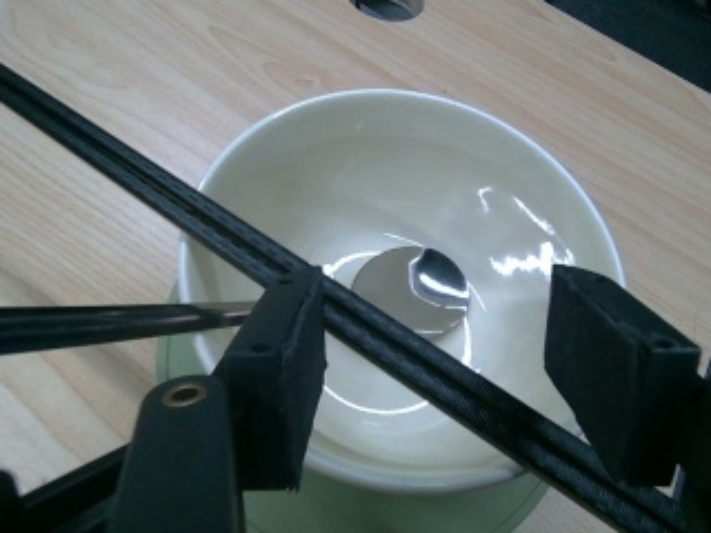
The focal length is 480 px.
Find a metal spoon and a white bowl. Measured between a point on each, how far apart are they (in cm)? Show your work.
Metal spoon: pixel (409, 280), depth ≈ 17.4 cm
White bowl: pixel (369, 172), depth ≈ 17.3 cm
Gap in the image plane ≈ 4.2 cm
Depth gap = 17.4 - 17.3 = 0.1 cm
Total distance = √(gap in the image plane² + depth gap²) = √(4.2² + 0.1²) = 4.2 cm
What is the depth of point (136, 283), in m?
0.18
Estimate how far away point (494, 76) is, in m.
0.28
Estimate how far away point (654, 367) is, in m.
0.07
